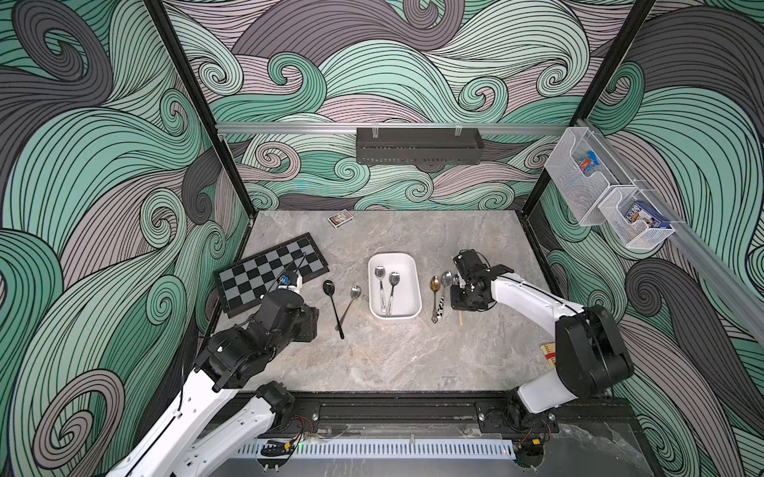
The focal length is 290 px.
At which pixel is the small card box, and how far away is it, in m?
(339, 219), 1.191 m
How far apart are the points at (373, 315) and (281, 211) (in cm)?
66.1
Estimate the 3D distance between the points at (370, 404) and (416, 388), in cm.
13.4
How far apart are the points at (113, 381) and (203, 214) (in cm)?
50.3
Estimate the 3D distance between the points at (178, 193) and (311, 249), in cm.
44.0
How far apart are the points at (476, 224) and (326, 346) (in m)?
0.763
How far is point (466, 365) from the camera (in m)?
0.840
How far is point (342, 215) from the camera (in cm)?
120.8
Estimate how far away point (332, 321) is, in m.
0.925
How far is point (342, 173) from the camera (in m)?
1.145
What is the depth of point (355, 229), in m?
1.185
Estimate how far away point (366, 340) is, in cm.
88.5
